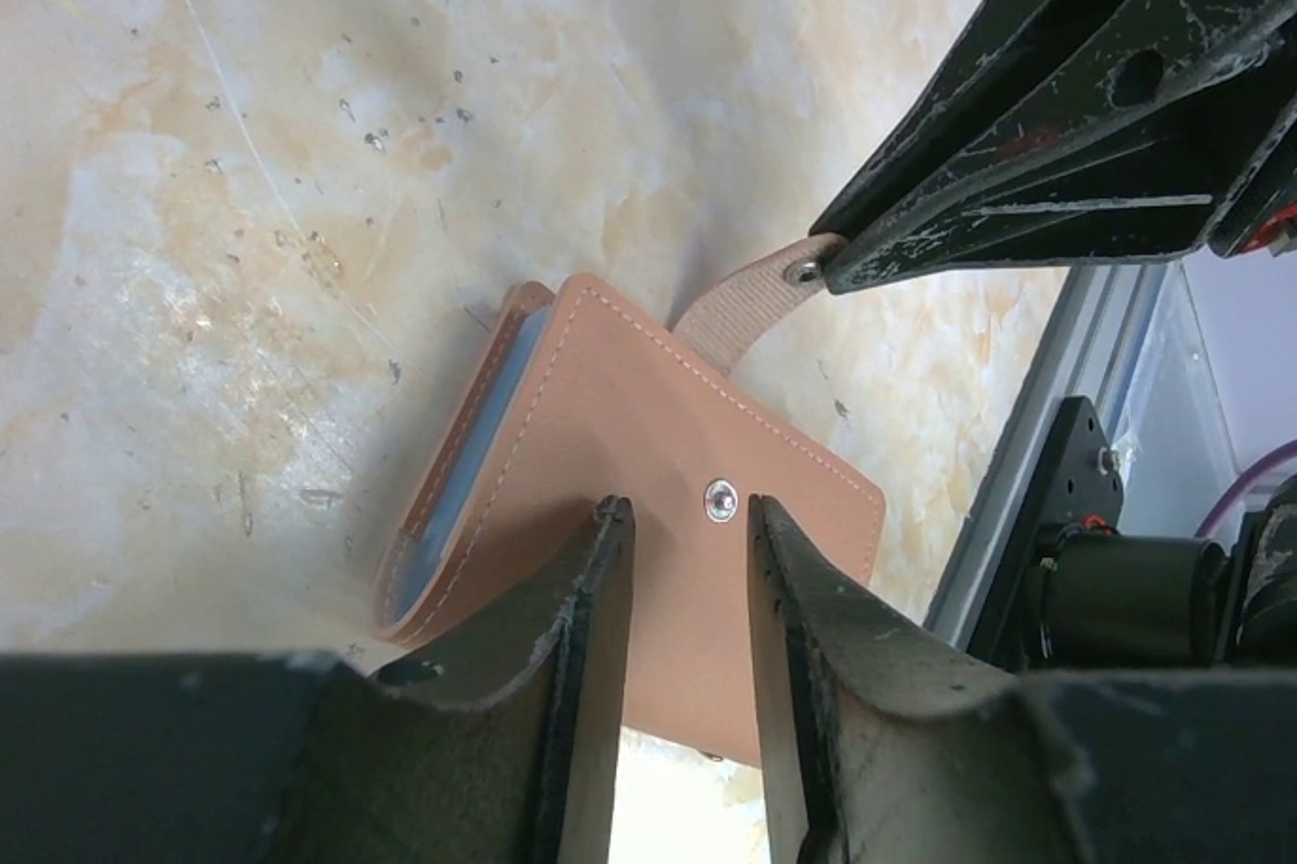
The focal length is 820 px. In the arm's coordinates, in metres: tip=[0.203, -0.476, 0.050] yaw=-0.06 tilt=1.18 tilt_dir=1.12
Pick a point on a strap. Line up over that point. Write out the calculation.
Strap: pixel (759, 295)
Going straight down, the gripper lands at: (566, 519)
Error right in the picture ~ 0.044 m
Error up in the picture ~ 0.056 m
Picture right, in the arm's axes = (cos(yaw), sin(yaw)) = (cos(-0.06), sin(-0.06)) = (0.998, -0.060)
Picture up, in the arm's axes = (-sin(yaw), cos(yaw)) = (0.060, 0.998)
Move = error right * picture right + error up * picture up = 0.044 * (0.998, -0.060) + 0.056 * (0.060, 0.998) = (0.047, 0.053) m
Goal = tip + move = (0.203, -0.476) + (0.047, 0.053) = (0.250, -0.423) m
Length of the move = sqrt(0.047**2 + 0.053**2) = 0.071 m
Lined up to begin with (within 0.02 m)? 0.071 >= 0.02, so no
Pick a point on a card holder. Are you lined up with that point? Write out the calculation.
Card holder: pixel (598, 414)
Going straight down, the gripper lands at: (566, 519)
Error right in the picture ~ -0.010 m, after correcting for the viewing angle (in raw pixels, the point is right of the landing spot)
Error up in the picture ~ 0.019 m
Picture right, in the arm's axes = (cos(yaw), sin(yaw)) = (cos(-0.06), sin(-0.06)) = (0.998, -0.060)
Picture up, in the arm's axes = (-sin(yaw), cos(yaw)) = (0.060, 0.998)
Move = error right * picture right + error up * picture up = -0.010 * (0.998, -0.060) + 0.019 * (0.060, 0.998) = (-0.009, 0.020) m
Goal = tip + move = (0.203, -0.476) + (-0.009, 0.020) = (0.194, -0.456) m
Length of the move = sqrt((-0.009)**2 + 0.020**2) = 0.022 m
Lined up (within 0.02 m)? 0.022 >= 0.02, so no
